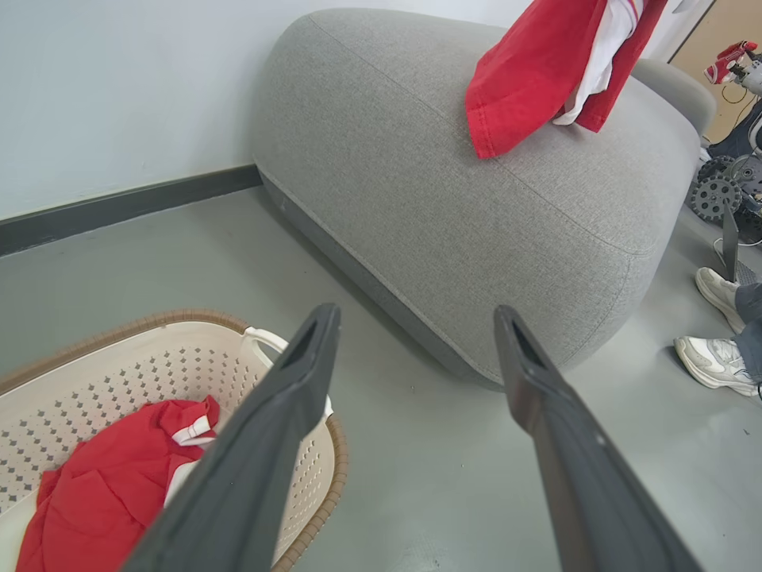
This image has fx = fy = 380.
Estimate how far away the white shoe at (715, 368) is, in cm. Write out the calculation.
Real size ≈ 11.5 cm
Edge pixels: (711, 388), (722, 339)
Apparent size = √((722 - 711)² + (388 - 339)²) = 50 px
Distance = focal length × real size / apparent size = 380 × 11.5 / 50 = 87.4 cm
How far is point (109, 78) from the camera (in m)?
0.413
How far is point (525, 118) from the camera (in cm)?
36.0
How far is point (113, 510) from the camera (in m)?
0.313
